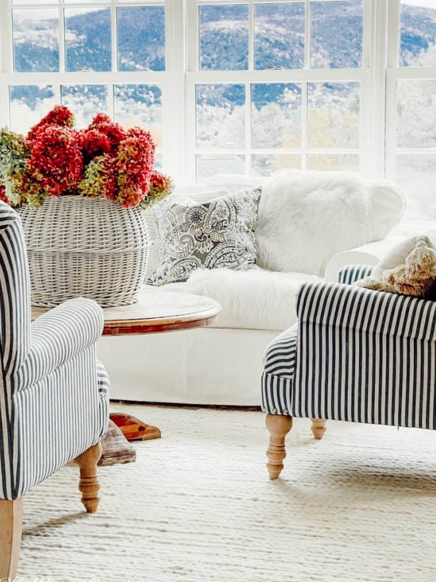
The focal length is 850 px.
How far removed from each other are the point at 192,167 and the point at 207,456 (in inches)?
84.2

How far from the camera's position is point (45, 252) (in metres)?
2.59

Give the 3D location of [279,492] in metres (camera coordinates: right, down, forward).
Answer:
(0.19, 0.61, 2.59)

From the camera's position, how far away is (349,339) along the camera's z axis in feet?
8.42

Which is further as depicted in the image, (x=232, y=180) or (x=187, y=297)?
(x=232, y=180)

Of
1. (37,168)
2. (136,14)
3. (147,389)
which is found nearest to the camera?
(37,168)

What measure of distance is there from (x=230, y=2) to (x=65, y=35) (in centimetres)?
96

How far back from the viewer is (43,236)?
2583 millimetres

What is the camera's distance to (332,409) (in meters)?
2.61

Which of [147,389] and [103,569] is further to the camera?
[147,389]

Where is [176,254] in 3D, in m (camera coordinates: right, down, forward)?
(-0.19, -0.17, 3.88)

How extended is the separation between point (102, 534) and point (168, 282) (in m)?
1.72

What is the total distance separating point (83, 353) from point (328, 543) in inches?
31.7

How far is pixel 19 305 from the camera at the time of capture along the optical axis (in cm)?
186

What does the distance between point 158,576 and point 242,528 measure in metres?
0.35

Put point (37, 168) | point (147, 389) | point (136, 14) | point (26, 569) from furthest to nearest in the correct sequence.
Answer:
point (136, 14), point (147, 389), point (37, 168), point (26, 569)

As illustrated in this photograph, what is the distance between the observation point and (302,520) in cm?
238

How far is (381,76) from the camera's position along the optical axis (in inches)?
172

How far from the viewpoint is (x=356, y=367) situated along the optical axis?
2570 millimetres

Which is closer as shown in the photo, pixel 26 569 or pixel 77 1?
pixel 26 569

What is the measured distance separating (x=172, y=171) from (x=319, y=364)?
2328 mm

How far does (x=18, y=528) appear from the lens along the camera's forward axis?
1.99 meters

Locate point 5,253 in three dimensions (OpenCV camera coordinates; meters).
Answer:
(-0.45, -0.08, 1.81)
